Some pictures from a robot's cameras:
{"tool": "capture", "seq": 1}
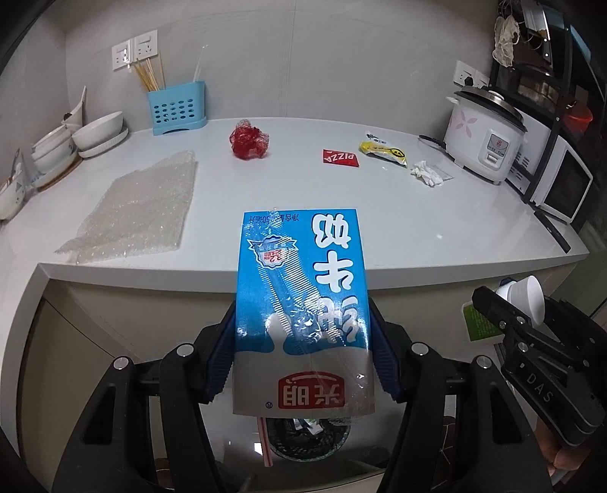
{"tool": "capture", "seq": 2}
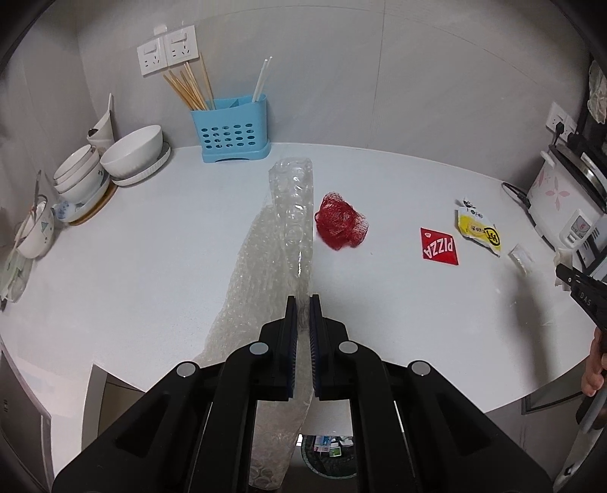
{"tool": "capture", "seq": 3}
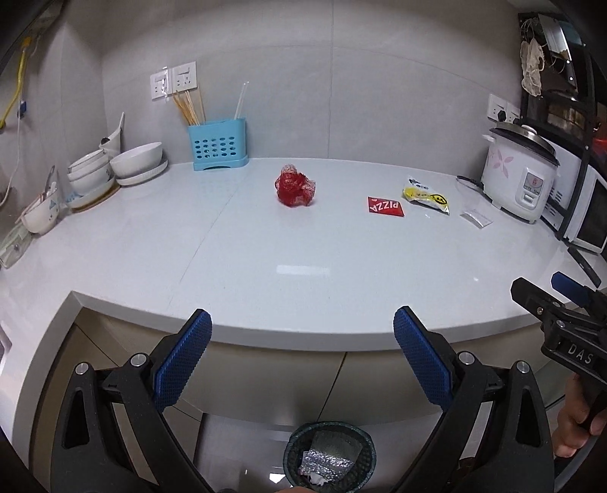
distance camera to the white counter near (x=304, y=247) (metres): 0.309
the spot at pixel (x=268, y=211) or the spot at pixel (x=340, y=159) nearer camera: spot at pixel (x=268, y=211)
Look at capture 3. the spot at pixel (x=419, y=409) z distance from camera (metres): 0.531
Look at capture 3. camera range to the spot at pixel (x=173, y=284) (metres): 0.247
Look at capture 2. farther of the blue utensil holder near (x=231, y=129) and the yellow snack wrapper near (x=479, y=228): blue utensil holder
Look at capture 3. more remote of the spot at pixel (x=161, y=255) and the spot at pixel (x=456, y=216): spot at pixel (x=456, y=216)
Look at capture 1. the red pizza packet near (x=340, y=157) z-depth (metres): 0.401
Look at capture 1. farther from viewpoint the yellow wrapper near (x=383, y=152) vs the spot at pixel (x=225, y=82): spot at pixel (x=225, y=82)
